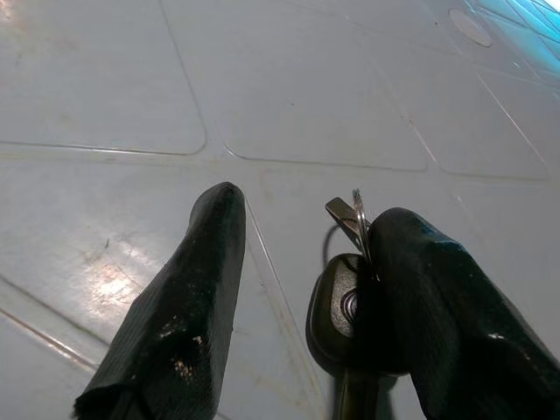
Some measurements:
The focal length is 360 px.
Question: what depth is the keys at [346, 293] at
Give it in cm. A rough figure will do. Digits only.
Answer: 10

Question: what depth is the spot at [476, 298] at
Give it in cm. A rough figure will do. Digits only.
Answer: 6

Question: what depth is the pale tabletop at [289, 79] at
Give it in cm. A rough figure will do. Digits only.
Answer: 17

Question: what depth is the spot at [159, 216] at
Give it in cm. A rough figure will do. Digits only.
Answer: 11

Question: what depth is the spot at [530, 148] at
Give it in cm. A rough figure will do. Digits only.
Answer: 25

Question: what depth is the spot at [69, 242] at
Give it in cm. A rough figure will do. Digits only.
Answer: 9

